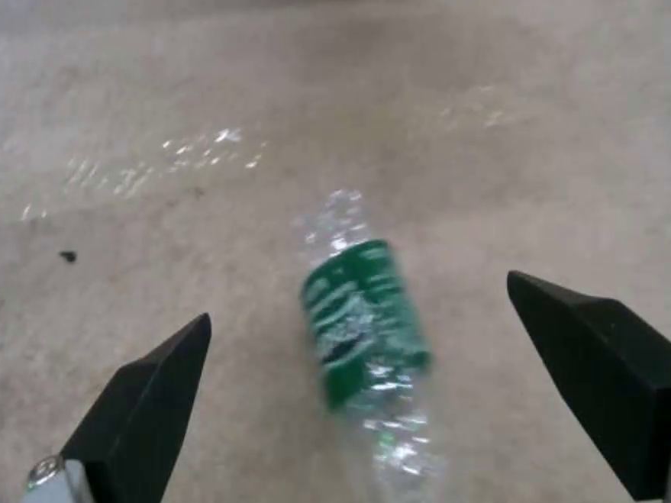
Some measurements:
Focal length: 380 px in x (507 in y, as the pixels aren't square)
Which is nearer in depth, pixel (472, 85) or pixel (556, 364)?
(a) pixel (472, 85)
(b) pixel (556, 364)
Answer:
b
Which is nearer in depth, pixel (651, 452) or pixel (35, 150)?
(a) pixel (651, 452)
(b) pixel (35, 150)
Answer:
a
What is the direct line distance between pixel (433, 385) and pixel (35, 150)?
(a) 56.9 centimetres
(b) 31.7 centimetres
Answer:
b
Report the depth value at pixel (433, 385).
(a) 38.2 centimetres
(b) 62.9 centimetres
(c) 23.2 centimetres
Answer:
c
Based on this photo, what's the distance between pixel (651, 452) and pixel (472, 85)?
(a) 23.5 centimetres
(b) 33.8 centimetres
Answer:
b
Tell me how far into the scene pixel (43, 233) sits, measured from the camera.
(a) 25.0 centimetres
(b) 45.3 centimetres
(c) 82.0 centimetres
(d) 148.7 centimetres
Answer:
a
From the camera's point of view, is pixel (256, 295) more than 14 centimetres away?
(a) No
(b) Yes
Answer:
b
